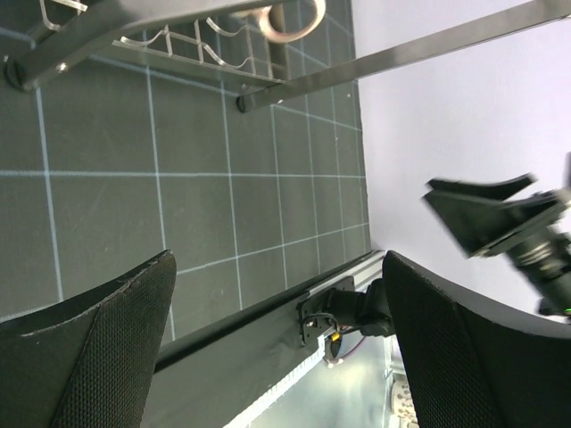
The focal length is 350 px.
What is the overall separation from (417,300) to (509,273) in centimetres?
77.2

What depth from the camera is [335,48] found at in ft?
2.371

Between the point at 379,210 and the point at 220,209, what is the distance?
53.3 cm

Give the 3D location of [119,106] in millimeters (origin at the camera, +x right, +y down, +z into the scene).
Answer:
(-161, -106, 337)

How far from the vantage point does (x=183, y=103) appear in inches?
15.70

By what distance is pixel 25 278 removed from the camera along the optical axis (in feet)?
0.880

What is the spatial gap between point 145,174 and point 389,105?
65.0cm

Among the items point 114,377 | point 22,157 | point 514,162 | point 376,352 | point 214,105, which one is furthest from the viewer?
point 376,352

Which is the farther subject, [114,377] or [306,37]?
[306,37]

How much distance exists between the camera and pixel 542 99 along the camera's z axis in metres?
0.668

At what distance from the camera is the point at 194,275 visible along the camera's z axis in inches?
15.87

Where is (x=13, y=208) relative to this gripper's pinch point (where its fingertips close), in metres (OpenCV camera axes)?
(-0.205, -0.024, 0.115)

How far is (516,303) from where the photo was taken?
29.09 inches

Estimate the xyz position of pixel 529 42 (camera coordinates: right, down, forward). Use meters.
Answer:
(0.470, -0.336, 0.670)

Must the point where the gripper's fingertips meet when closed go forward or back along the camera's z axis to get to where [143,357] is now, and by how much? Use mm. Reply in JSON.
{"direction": "back", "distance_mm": 40}

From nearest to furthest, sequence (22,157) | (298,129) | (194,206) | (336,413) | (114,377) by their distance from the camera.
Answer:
(114,377)
(22,157)
(194,206)
(298,129)
(336,413)

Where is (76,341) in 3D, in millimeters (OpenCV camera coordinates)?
(-45, 27, 74)

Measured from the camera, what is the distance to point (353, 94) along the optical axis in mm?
788

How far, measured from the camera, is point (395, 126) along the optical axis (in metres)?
0.827

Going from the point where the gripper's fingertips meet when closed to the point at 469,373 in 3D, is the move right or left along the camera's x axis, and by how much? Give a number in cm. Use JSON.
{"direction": "right", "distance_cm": 4.5}

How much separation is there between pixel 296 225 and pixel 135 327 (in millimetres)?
479

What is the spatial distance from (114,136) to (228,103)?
0.564ft

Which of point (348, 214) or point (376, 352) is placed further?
point (376, 352)

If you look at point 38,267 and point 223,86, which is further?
point 223,86

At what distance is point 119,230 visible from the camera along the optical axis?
1.090ft

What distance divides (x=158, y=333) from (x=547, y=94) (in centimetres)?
81.6

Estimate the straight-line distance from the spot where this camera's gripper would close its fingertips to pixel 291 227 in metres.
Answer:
0.416
